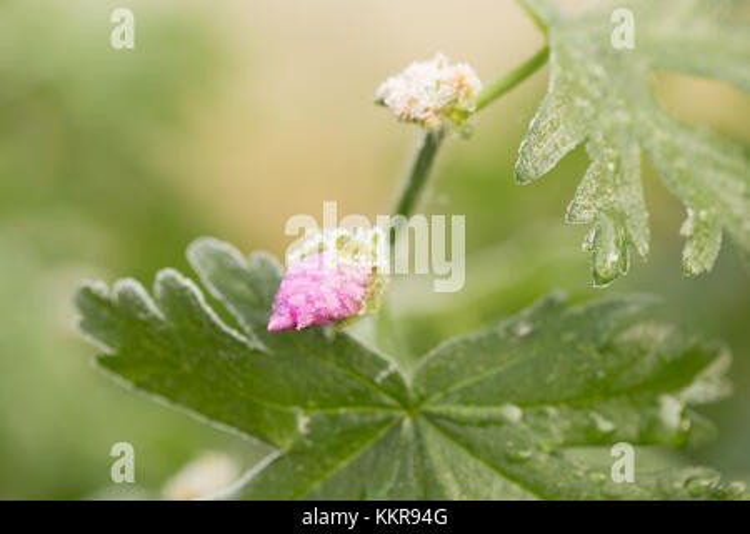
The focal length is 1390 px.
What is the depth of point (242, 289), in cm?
10.6
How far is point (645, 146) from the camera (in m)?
0.107
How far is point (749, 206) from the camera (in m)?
0.107
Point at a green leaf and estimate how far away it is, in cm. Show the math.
Position in the image: (422, 414)
Opposite edges: (82, 329), (707, 429)
Apparent span = √((707 - 82)² + (429 - 329)²) = 633 px
Physical span ≈ 4.8 cm
Depth = focal length · physical span / apparent span = 1390 · 4.8 / 633 = 10.5 cm
